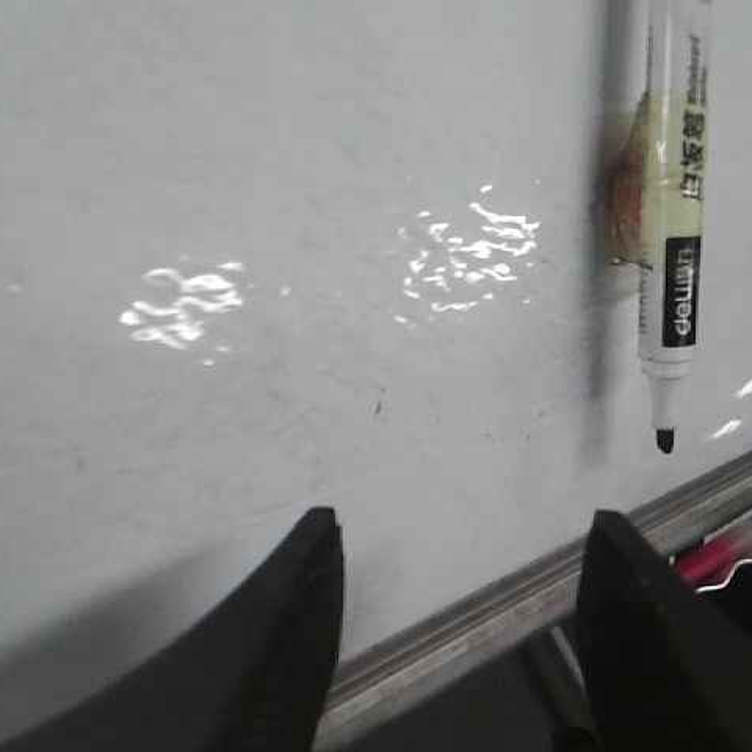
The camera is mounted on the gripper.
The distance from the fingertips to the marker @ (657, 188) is 12.3 cm.
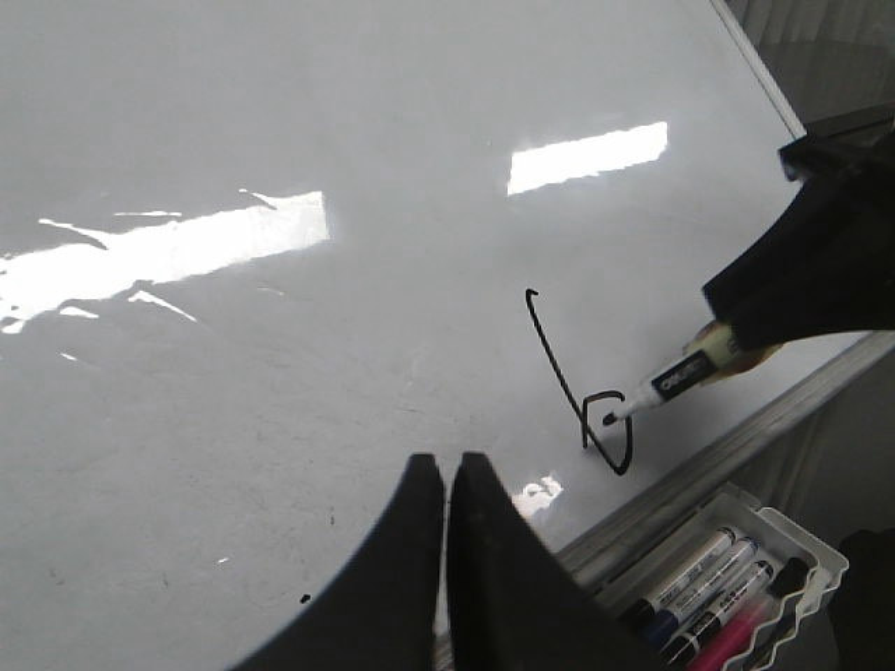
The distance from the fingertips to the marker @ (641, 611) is 41.7 cm.
